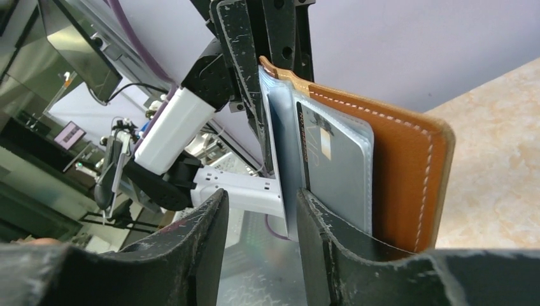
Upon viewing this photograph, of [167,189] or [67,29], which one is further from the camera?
[67,29]

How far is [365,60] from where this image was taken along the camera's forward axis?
0.626 meters

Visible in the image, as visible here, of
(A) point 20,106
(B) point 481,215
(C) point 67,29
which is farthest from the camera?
(A) point 20,106

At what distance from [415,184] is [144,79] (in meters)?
0.748

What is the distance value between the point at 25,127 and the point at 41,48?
132.9cm

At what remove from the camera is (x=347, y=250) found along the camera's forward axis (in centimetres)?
6.9

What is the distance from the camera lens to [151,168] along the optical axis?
0.438m

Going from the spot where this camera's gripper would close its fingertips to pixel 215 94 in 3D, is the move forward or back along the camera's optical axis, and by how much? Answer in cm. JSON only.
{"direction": "forward", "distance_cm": 19.2}

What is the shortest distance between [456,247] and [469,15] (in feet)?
1.465

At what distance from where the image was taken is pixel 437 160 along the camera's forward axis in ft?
0.229

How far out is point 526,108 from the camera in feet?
1.555

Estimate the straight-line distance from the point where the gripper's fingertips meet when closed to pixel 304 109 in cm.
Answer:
5.4

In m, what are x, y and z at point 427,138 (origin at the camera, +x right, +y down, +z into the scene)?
(0.040, -0.004, 0.070)

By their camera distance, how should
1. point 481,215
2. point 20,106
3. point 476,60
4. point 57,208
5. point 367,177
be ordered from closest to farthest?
1. point 367,177
2. point 481,215
3. point 476,60
4. point 20,106
5. point 57,208

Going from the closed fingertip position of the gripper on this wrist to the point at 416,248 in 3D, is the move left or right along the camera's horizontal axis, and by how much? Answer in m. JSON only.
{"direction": "right", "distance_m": 0.049}

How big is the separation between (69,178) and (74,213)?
1.902ft

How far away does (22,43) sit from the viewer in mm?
3435

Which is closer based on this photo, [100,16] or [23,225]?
[100,16]

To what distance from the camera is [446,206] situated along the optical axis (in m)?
0.461

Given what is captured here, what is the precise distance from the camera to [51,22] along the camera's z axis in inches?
22.44

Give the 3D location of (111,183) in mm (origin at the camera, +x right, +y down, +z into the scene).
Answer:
(-319, 57, 548)

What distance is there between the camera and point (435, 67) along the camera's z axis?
0.611 metres

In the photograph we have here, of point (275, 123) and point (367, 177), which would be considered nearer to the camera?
point (367, 177)

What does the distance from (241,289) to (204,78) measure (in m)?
0.520

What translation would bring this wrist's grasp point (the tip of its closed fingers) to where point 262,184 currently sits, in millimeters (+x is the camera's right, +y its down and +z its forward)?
(-10, 31, 332)

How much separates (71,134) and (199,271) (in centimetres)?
385.0

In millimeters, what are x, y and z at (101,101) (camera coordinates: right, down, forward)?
(-485, -155, 786)
